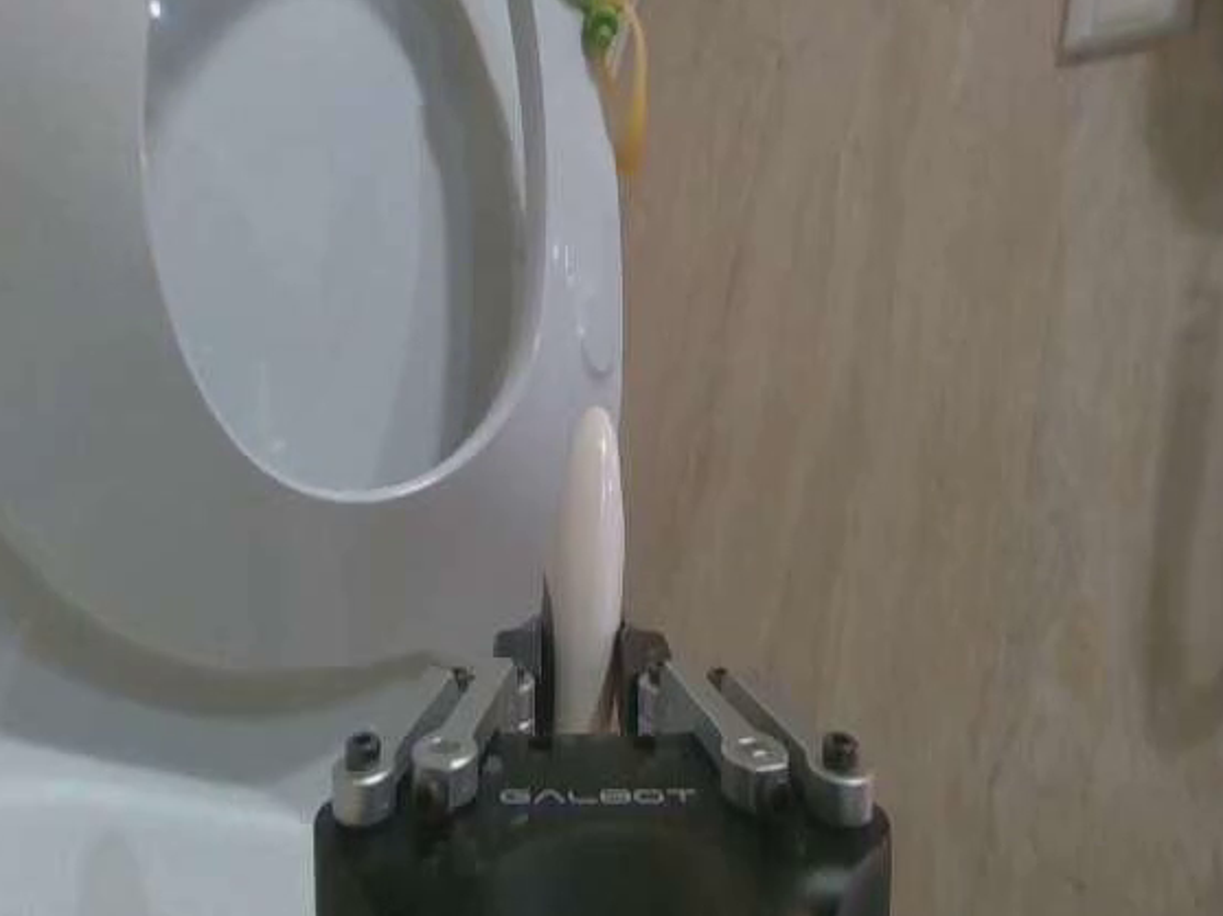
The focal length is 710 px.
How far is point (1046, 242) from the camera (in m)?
0.62
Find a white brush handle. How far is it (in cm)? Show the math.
Pixel: (586, 568)
Edges: (549, 569), (621, 569)
Apparent size = 621 − 549 = 72 px
Physical size ≈ 2.0 cm
Distance = focal length × physical size / apparent size = 710 × 2.0 / 72 = 19.7 cm
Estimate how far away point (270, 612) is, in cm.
31.0
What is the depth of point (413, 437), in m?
0.42
